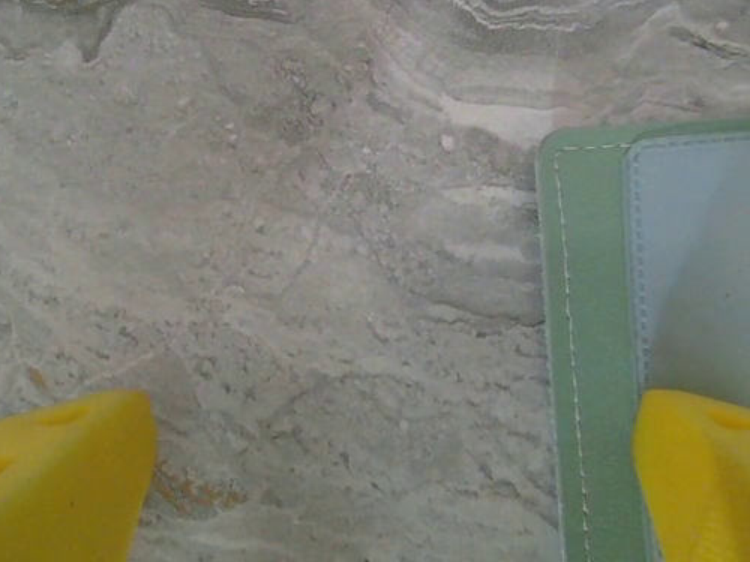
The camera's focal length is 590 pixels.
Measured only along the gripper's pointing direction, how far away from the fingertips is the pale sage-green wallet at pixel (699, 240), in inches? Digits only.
0.7
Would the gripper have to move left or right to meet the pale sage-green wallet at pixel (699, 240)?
right
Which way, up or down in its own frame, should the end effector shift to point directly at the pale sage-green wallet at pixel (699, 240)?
up
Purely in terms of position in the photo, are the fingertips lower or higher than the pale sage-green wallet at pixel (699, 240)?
lower
